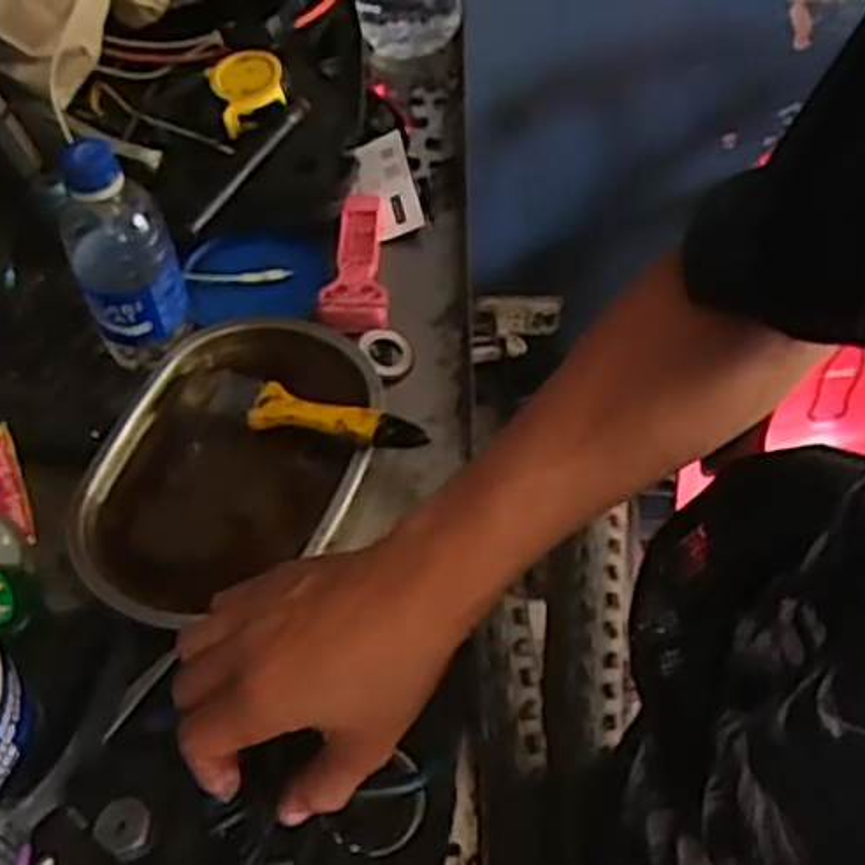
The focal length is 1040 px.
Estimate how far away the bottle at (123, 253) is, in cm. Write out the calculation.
Edge pixels: (76, 138), (159, 358)
Real span ~ 14.4 cm
Span in pixels = sqrt((159 - 76)**2 + (358 - 138)**2) = 235 px
Distance from the camera = focal length * real span / span in pixels = 1040 * 14.4 / 235 = 63.7 cm
